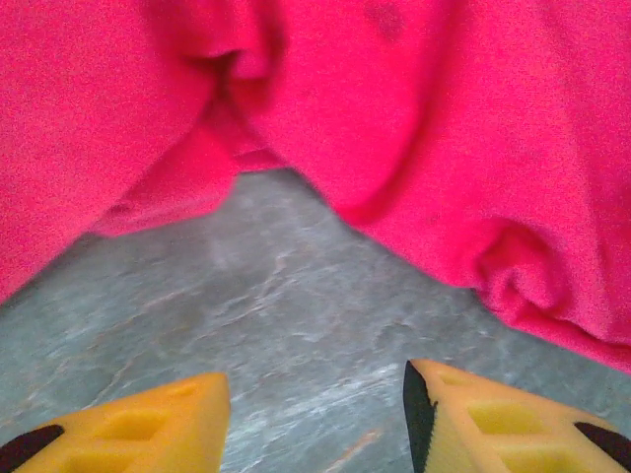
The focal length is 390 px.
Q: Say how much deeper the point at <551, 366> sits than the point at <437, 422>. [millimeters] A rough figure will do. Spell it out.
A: one hundred fifty-one millimetres
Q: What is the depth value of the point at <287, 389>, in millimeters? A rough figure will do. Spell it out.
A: one hundred sixty-nine millimetres
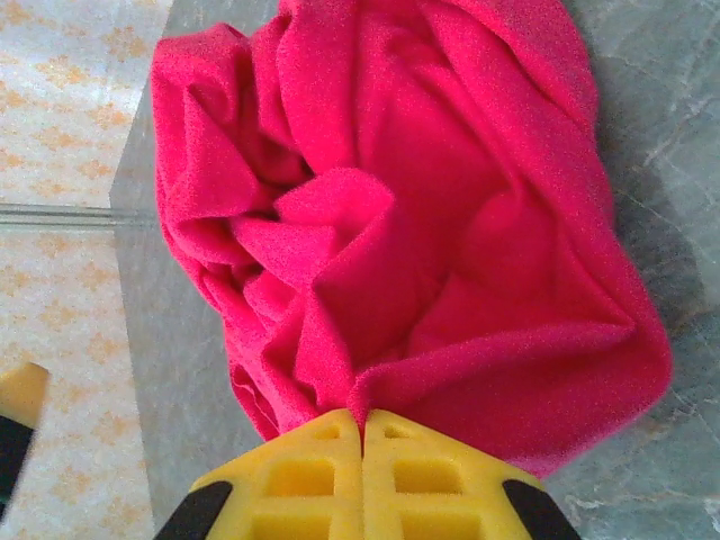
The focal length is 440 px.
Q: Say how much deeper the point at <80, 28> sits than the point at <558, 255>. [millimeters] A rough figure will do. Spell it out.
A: three hundred eighty-two millimetres
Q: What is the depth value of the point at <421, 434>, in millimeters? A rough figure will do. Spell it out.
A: seventy-eight millimetres
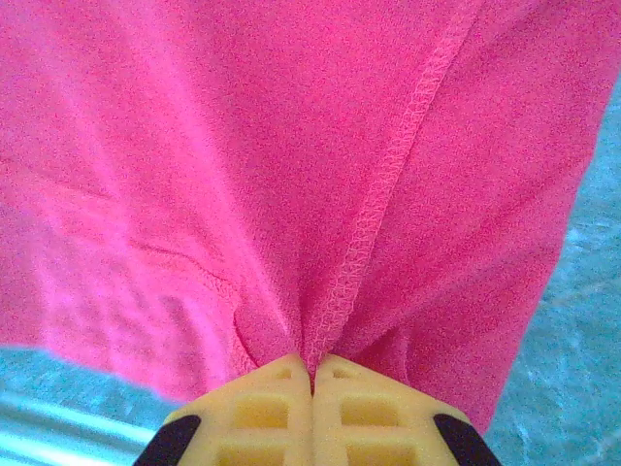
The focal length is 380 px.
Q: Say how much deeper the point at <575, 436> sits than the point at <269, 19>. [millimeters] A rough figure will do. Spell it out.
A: twenty-one millimetres
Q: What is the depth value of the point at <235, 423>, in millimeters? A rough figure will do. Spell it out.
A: sixty-seven millimetres
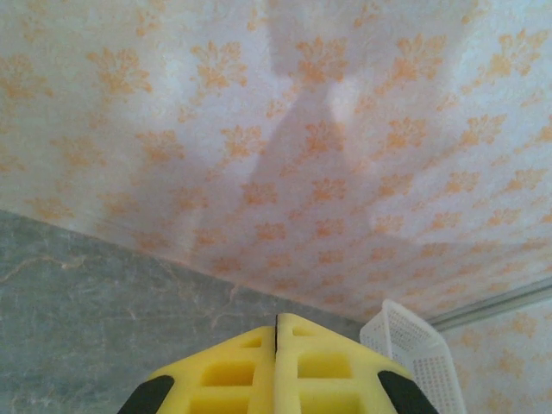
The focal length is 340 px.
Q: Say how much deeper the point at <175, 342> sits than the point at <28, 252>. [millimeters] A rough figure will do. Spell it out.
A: sixty-eight millimetres
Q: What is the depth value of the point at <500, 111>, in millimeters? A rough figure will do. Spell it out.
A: three hundred seventy-six millimetres
